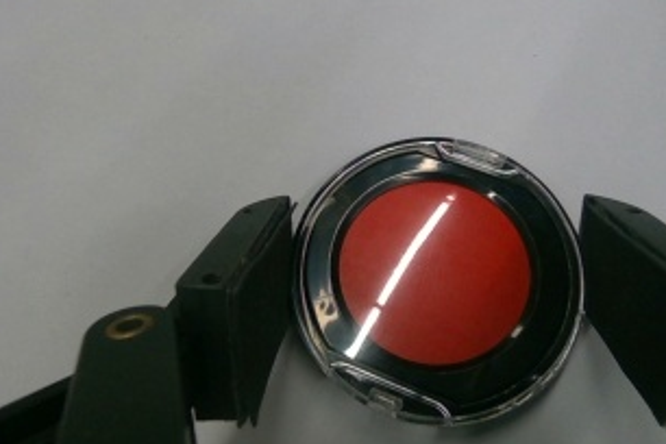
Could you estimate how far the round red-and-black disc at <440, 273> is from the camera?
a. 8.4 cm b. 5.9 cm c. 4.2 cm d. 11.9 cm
a.
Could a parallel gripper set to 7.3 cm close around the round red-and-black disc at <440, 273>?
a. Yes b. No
a.
